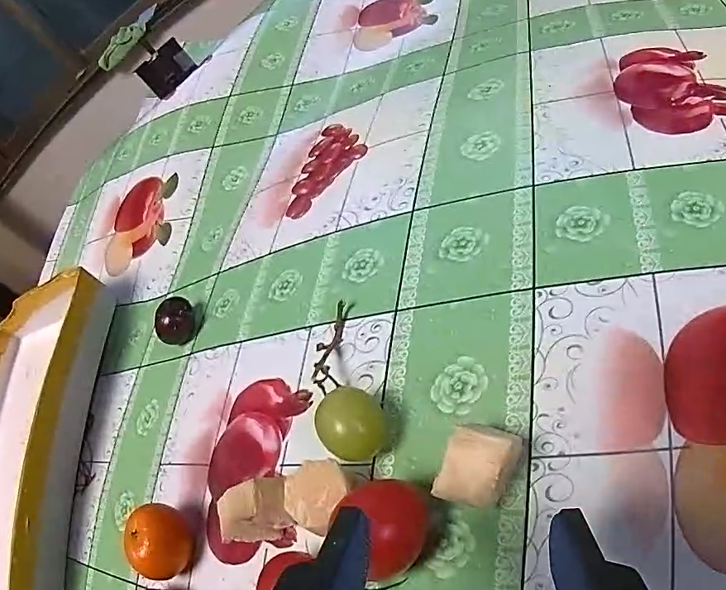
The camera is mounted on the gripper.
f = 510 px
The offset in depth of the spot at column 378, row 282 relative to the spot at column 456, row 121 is -4.4 centimetres.
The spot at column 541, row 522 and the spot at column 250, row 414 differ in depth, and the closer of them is the spot at column 541, row 522.
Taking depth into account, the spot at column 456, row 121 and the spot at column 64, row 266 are 39.3 centimetres apart.
